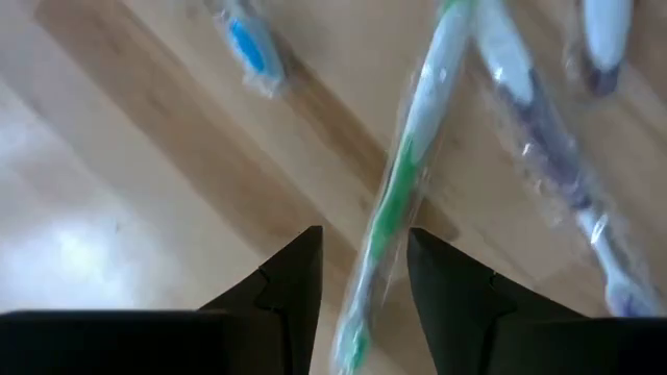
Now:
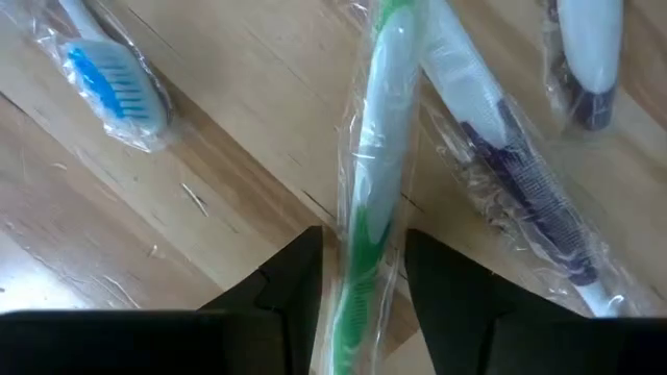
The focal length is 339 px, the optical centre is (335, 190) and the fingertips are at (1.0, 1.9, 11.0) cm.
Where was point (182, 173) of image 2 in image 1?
[292, 114]
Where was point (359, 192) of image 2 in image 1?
[409, 126]
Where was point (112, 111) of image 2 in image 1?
[253, 67]
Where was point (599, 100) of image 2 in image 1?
[606, 74]
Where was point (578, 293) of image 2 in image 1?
[576, 215]
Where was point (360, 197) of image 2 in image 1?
[409, 130]
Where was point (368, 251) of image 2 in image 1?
[408, 169]
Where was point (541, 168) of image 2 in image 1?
[556, 122]
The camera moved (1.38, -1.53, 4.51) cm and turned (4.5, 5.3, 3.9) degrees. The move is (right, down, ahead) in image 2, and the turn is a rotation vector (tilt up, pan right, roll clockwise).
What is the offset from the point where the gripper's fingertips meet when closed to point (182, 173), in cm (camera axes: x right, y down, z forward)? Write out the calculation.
In image 1: (292, 114)
Lens distortion: small
With the camera's turn undone = (292, 114) rotated by (-4.5, -5.3, -3.9) degrees = (256, 145)
Parallax in x = 256 - 182 = 74 px
Pixels from centre = 256 - 335 = -79 px
Depth = (focal length · move right - pixels from centre · move ahead) / parallax = (339 · 1.38 - (-79) · 4.51) / 74 = (467.82 - (-356.29)) / 74 = 824.11 / 74 = 11.1 cm
Right of the camera = (x - centre x) · depth / focal length = (182 - 335) · 11.1 / 339 = -5.0 cm
Down from the camera = (y - centre y) · depth / focal length = (173 - 190) · 11.1 / 339 = -0.6 cm
From the fingertips = (right, down, depth) - fingertips = (-5.0, -0.6, 11.1) - (1.0, 1.9, 11.0) = (-6.0, -2.5, 0.1) cm
Between the fingers? no
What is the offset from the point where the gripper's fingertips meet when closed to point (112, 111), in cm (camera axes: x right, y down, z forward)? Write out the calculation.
In image 1: (253, 67)
Lens distortion: small
With the camera's turn undone = (253, 67) rotated by (-4.5, -5.3, -3.9) degrees = (214, 100)
Parallax in x = 214 - 112 = 102 px
Pixels from centre = 214 - 335 = -121 px
Depth = (focal length · move right - pixels from centre · move ahead) / parallax = (339 · 1.38 - (-121) · 4.51) / 102 = (467.82 - (-545.71)) / 102 = 1013.53 / 102 = 9.9 cm
Right of the camera = (x - centre x) · depth / focal length = (112 - 335) · 9.9 / 339 = -6.5 cm
Down from the camera = (y - centre y) · depth / focal length = (111 - 190) · 9.9 / 339 = -2.3 cm
From the fingertips = (right, down, depth) - fingertips = (-6.5, -2.3, 9.9) - (1.0, 1.9, 11.0) = (-7.5, -4.2, -1.1) cm
Between the fingers? no
